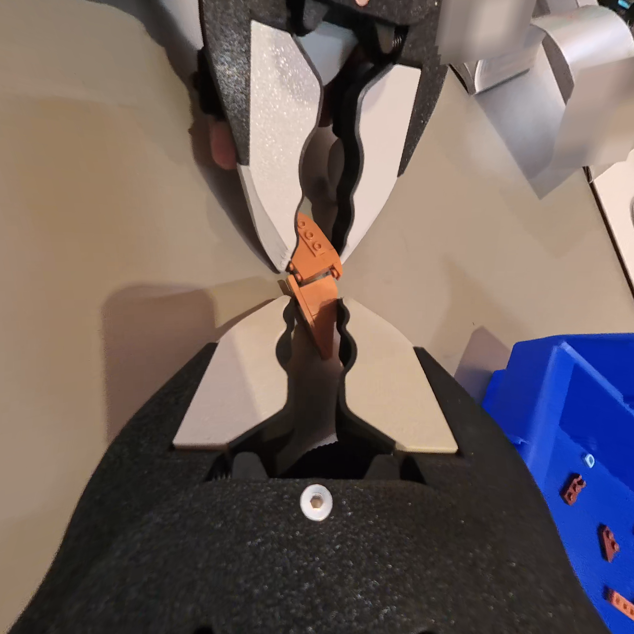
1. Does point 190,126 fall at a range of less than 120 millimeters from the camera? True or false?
False.
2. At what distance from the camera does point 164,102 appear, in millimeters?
Somewhere near 153 millimeters.
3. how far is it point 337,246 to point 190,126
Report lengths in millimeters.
The distance is about 111 millimeters.
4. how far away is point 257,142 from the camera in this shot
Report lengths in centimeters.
It's about 10.3 centimeters away.
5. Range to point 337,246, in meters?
Depth: 0.152 meters.
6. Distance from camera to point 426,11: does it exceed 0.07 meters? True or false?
True.
